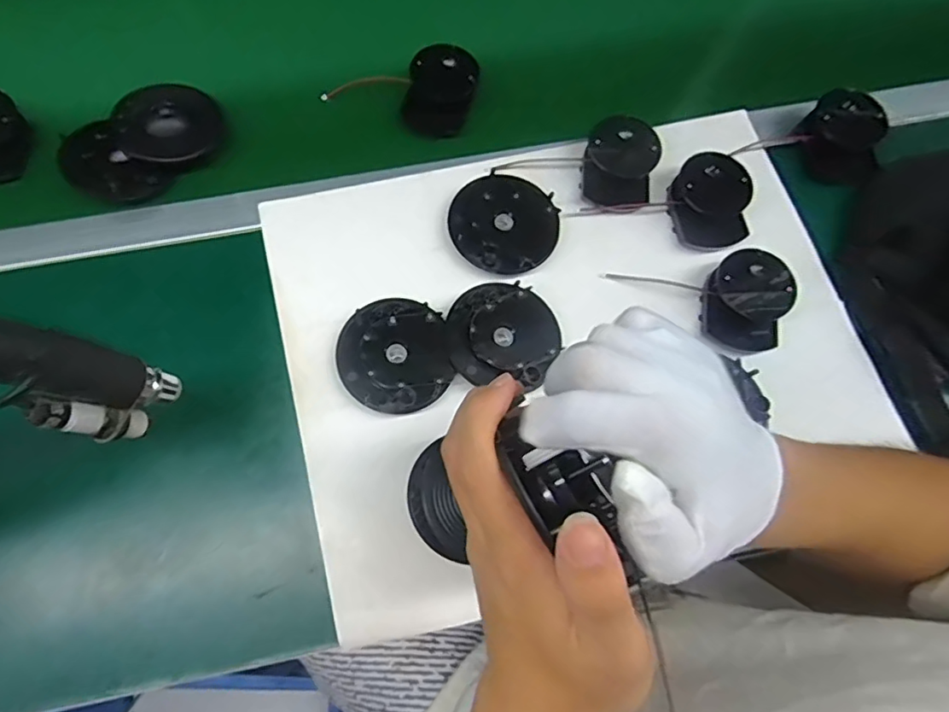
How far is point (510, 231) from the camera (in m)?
0.490
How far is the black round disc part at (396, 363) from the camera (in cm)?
45.7
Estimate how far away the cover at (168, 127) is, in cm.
51.8
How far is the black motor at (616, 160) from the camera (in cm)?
50.8
